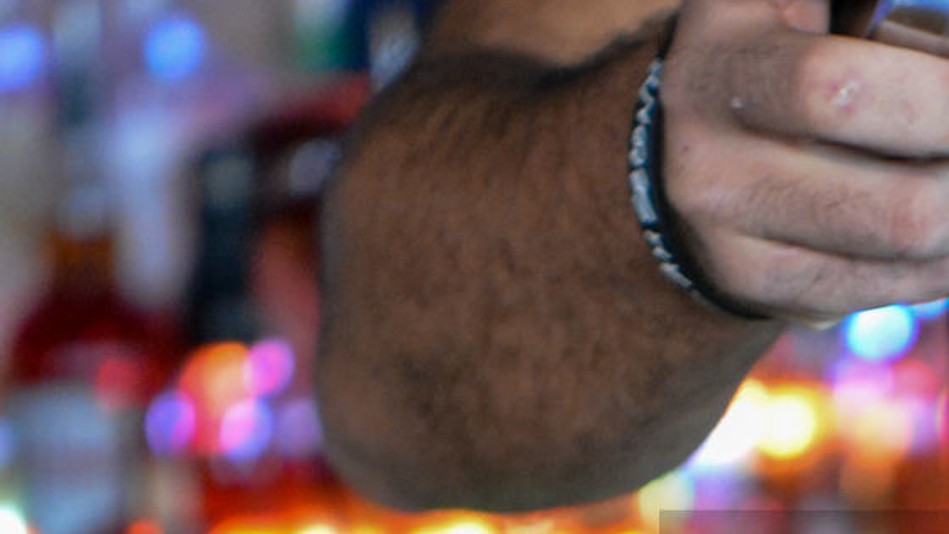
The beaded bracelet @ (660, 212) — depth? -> approx. 107.2 cm
